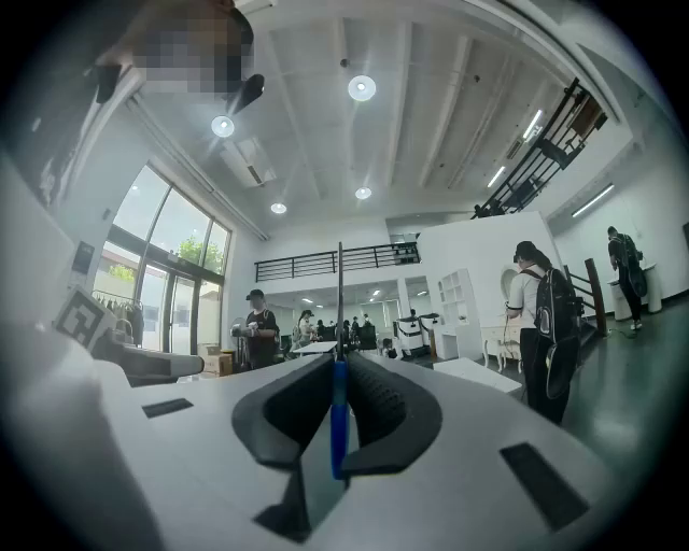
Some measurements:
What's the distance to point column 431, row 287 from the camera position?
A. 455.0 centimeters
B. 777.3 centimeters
A
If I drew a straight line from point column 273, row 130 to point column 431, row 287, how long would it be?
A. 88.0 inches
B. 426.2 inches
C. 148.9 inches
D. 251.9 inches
D
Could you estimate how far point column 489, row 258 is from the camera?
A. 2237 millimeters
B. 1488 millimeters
A
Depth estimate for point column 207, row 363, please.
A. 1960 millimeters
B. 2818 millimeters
B
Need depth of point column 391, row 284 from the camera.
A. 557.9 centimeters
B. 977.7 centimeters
A
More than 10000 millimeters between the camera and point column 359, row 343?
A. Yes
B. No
B
